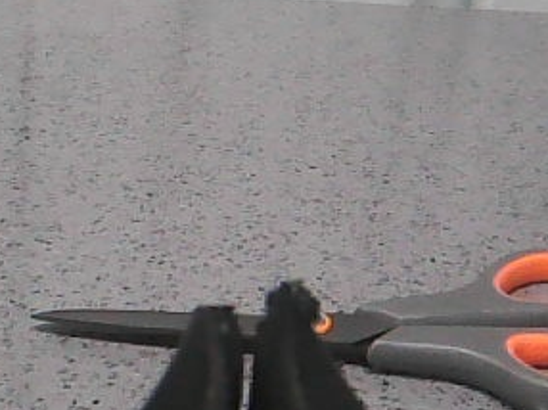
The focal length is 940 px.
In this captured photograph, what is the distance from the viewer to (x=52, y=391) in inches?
10.27

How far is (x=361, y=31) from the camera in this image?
22.96 inches

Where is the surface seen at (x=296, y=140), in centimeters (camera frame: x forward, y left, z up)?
(42.4, -1.0, 2.9)

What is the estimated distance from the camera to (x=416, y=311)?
0.29 m

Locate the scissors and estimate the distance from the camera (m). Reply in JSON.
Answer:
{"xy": [479, 338], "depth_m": 0.283}

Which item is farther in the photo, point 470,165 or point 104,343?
point 470,165

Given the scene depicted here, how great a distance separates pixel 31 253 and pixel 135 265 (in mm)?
35

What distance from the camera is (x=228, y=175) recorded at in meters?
0.39

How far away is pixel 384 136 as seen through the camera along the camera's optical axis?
437mm

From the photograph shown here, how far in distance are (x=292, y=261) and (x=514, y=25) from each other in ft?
1.16

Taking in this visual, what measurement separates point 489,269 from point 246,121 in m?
0.16

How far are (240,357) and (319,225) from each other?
25.6 cm

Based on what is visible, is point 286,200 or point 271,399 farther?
point 286,200

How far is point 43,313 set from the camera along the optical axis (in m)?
0.28

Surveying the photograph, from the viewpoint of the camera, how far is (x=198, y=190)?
0.37 meters

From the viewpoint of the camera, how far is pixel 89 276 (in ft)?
1.02

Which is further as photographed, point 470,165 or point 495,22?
point 495,22

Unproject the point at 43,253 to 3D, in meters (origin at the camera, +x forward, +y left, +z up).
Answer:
(0.321, 0.078, -0.016)
